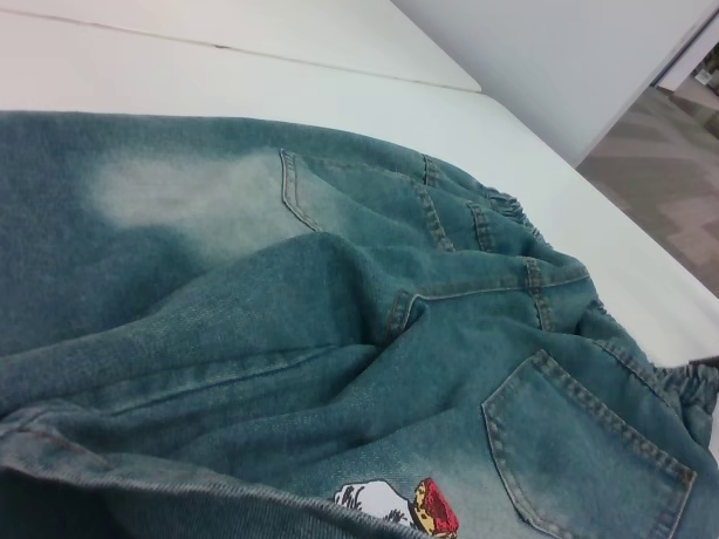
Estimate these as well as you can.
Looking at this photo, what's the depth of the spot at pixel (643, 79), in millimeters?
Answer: 877
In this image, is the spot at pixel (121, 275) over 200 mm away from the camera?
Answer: Yes.
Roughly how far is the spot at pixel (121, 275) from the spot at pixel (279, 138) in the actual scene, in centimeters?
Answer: 19.1
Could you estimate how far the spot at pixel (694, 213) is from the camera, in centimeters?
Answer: 345.3
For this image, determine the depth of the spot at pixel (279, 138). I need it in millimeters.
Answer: 465
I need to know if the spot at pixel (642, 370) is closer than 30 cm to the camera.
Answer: No.
